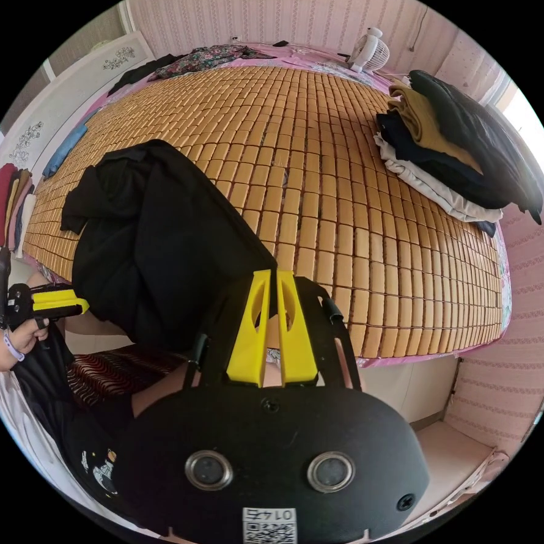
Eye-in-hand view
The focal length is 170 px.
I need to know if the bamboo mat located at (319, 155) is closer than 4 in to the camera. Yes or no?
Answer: no
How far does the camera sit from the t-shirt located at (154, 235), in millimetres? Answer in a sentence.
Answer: From where the picture was taken, the t-shirt located at (154, 235) is about 175 mm away.
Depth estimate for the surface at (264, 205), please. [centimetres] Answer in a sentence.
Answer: Relative to the camera, the surface at (264, 205) sits at a depth of 19.7 cm.
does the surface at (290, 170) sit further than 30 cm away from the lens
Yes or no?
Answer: no
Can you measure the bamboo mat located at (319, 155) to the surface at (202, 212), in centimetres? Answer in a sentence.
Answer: The distance from the bamboo mat located at (319, 155) to the surface at (202, 212) is 19.0 cm.
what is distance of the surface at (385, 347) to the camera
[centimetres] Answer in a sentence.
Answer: Relative to the camera, the surface at (385, 347) sits at a depth of 16.8 cm.
